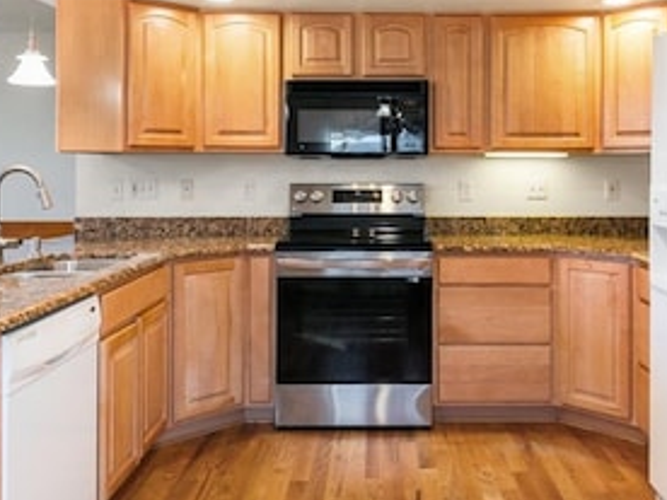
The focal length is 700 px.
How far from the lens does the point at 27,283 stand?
2.38 meters

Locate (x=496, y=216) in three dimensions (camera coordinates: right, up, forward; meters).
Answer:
(0.96, 0.21, 4.01)

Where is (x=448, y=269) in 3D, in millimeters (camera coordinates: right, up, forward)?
(578, -82, 3457)

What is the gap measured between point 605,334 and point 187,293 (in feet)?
6.48

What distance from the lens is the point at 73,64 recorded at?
139 inches

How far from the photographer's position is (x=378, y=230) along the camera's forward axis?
12.8 ft

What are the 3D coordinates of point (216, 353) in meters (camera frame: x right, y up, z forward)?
(-0.55, -0.48, 3.50)

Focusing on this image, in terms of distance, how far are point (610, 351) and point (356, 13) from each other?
6.95 ft

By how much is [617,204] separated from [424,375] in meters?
1.56

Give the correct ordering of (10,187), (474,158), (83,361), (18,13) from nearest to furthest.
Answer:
(83,361), (474,158), (18,13), (10,187)

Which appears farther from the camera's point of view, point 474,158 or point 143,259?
point 474,158

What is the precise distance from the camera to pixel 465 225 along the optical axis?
4.01m

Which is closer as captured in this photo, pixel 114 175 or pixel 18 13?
pixel 114 175

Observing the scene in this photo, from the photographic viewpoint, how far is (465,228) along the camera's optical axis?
13.2 feet

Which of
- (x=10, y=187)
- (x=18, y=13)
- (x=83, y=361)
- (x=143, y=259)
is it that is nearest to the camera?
(x=83, y=361)

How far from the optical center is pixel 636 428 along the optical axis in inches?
128

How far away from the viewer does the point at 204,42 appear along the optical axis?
3674mm

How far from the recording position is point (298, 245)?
3.52m

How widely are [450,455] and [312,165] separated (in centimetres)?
174

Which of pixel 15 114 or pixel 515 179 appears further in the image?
pixel 15 114

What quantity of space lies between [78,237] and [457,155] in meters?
2.18

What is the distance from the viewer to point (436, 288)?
347cm

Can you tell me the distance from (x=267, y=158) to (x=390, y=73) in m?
0.89
